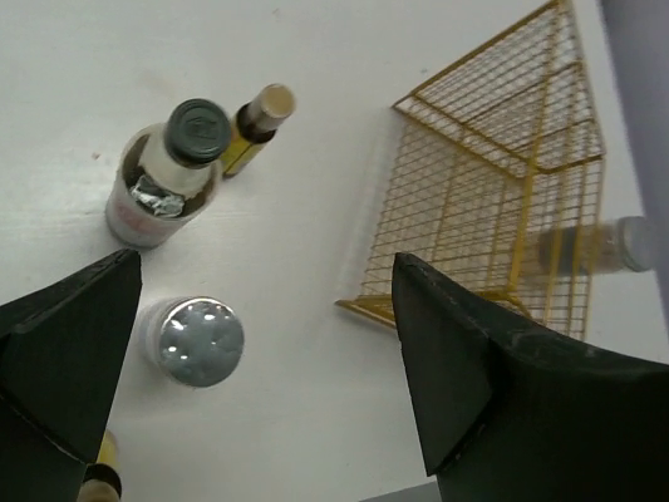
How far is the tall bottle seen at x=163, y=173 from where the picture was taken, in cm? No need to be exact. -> Looks like 28 cm.
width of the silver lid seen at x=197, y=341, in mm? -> About 54 mm, judging by the image.
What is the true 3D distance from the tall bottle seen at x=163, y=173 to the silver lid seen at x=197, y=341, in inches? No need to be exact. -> Around 4 in, point to point.
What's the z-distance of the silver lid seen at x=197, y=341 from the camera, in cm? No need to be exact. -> Approximately 31 cm.
